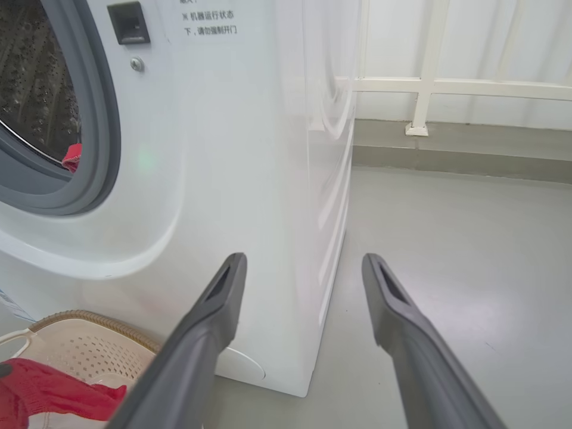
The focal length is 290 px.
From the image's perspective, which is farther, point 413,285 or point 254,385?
point 413,285

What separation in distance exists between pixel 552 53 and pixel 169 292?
111.6 centimetres

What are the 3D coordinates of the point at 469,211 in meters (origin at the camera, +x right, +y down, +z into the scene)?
(0.462, -0.007, 0.719)

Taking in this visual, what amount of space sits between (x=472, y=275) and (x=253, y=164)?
57.7 centimetres

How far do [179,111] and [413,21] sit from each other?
34.85 inches

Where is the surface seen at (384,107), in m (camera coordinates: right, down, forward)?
(0.330, -0.360, 0.965)

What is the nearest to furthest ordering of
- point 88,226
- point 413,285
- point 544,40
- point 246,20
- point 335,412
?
point 246,20, point 88,226, point 335,412, point 413,285, point 544,40

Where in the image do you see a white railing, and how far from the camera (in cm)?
[419,90], 84.5 cm

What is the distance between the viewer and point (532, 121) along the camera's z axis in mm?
911

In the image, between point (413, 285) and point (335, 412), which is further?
point (413, 285)

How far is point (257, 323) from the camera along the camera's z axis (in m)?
0.29

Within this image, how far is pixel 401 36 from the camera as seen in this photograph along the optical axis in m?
0.82

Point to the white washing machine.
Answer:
(246, 149)

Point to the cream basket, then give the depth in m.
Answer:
(93, 319), 0.390 m

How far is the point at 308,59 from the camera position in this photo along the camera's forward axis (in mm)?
181

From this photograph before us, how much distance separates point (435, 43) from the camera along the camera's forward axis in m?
0.77

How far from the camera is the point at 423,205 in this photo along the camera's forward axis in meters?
0.75

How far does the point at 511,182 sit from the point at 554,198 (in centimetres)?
10.7

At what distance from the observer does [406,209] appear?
0.75 m

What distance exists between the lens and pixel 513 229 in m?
0.66
